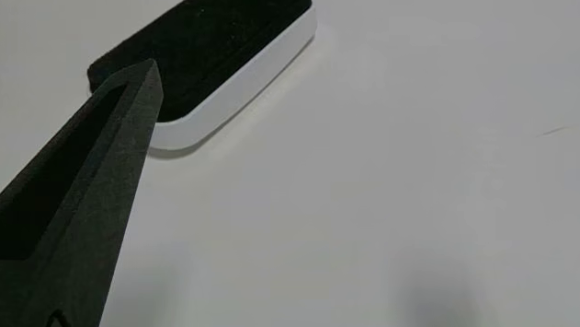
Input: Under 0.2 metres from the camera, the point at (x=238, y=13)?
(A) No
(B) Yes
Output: (A)
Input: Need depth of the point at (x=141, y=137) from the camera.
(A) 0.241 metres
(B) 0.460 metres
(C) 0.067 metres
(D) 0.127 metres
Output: (D)
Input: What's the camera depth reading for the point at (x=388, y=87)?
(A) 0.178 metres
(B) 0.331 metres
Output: (B)
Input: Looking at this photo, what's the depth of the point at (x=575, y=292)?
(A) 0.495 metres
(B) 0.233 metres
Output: (B)
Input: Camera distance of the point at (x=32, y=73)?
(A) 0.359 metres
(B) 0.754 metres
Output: (A)
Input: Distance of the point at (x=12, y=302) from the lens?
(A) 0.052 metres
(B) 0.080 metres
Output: (B)
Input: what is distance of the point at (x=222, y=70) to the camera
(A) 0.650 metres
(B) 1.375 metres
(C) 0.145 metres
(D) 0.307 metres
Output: (D)
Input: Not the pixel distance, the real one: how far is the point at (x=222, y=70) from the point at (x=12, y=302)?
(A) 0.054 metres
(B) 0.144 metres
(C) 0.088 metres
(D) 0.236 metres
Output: (D)
